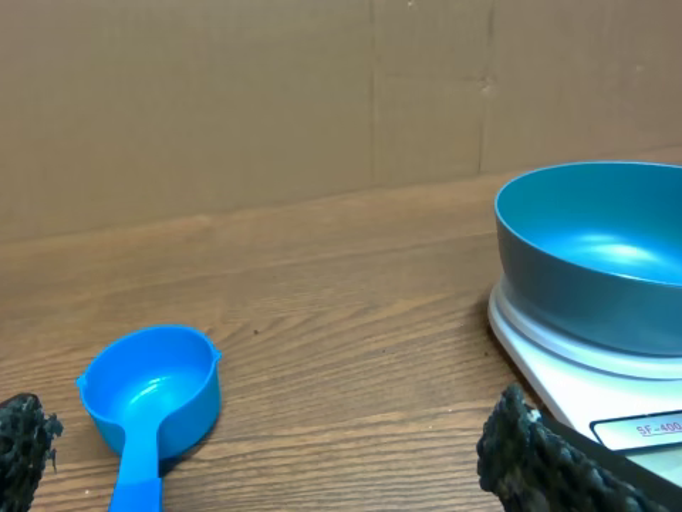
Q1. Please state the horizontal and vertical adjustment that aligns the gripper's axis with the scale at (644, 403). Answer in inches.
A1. 8.2 inches right and 4.5 inches down

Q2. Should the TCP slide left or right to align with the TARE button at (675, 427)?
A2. right

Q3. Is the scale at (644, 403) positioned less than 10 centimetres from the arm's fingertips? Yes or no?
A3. no

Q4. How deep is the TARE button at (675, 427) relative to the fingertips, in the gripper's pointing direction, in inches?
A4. about 4.3 inches

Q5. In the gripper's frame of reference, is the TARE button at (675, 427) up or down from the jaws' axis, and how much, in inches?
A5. 4.6 inches down

